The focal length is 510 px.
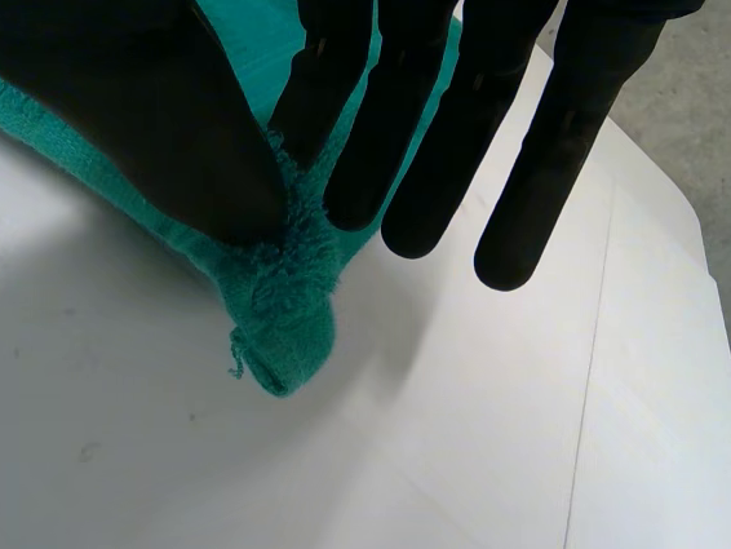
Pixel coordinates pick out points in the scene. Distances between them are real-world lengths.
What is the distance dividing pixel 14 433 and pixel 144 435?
26 millimetres

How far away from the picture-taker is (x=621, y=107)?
1.876 ft

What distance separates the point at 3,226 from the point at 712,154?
64.9 cm

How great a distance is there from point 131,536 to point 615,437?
0.20 m

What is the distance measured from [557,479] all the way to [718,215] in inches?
21.13

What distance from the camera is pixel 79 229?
0.13 meters

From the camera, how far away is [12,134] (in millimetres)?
134

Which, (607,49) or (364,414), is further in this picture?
(364,414)

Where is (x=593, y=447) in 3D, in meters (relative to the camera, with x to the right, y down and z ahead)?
(0.095, 0.072, 0.215)

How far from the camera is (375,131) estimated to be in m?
0.13

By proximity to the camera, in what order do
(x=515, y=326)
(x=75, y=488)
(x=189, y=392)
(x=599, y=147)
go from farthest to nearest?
(x=599, y=147)
(x=515, y=326)
(x=189, y=392)
(x=75, y=488)

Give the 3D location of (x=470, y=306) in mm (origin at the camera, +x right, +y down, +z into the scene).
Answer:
(45, 14, 219)

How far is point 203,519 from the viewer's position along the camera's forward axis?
114mm

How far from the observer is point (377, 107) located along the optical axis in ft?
0.43

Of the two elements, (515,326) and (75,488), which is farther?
(515,326)

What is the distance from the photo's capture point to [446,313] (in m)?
0.21

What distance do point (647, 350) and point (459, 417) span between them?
175mm

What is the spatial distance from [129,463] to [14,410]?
0.03 metres

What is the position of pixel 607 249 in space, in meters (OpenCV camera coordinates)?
(0.161, -0.016, 0.344)

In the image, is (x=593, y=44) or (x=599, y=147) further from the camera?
(x=599, y=147)

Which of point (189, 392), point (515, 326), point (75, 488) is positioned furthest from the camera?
point (515, 326)

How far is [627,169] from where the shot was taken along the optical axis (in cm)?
49.1

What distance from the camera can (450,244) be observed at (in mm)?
235
